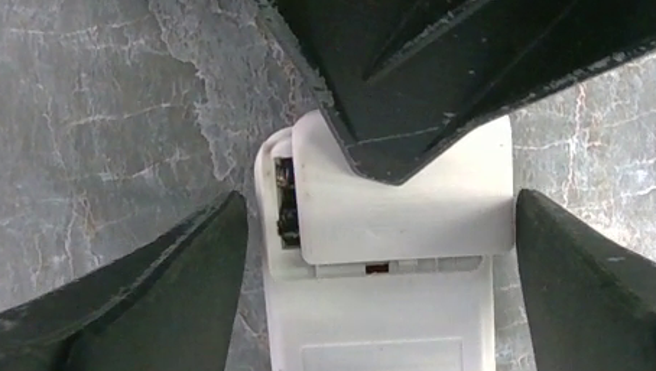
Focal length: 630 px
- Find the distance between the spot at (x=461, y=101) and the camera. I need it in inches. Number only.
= 4.2
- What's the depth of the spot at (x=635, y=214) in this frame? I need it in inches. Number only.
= 6.1
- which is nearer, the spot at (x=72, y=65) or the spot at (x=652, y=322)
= spot at (x=652, y=322)
